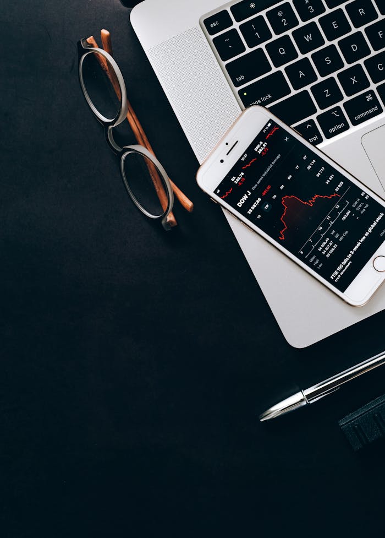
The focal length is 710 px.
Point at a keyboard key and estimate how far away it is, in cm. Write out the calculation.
Pixel: (265, 90)
Endpoints: (241, 99), (286, 82)
Apparent size = √((286 − 241)² + (99 − 82)²) = 48 px
Real size ≈ 2.9 cm
Distance = focal length × real size ÷ apparent size = 710 × 2.9 ÷ 48 = 42.9 cm
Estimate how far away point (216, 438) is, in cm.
48.0
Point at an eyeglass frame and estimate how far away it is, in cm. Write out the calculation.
Pixel: (115, 124)
Endpoints: (81, 39), (166, 228)
Apparent size = √((166 − 81)² + (228 − 39)²) = 207 px
Real size ≈ 13.2 cm
Distance = focal length × real size ÷ apparent size = 710 × 13.2 ÷ 207 = 45.3 cm
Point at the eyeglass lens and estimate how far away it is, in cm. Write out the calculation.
Pixel: (100, 85)
Endpoints: (89, 52), (111, 119)
Apparent size = √((111 − 89)² + (119 − 52)²) = 71 px
Real size ≈ 4.7 cm
Distance = focal length × real size ÷ apparent size = 710 × 4.7 ÷ 71 = 47.0 cm
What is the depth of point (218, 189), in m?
0.44
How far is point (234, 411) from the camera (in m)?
0.48
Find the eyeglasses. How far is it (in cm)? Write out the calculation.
Pixel: (114, 114)
Endpoints: (84, 38), (169, 228)
Apparent size = √((169 − 84)² + (228 − 38)²) = 208 px
Real size ≈ 13.6 cm
Distance = focal length × real size ÷ apparent size = 710 × 13.6 ÷ 208 = 46.4 cm
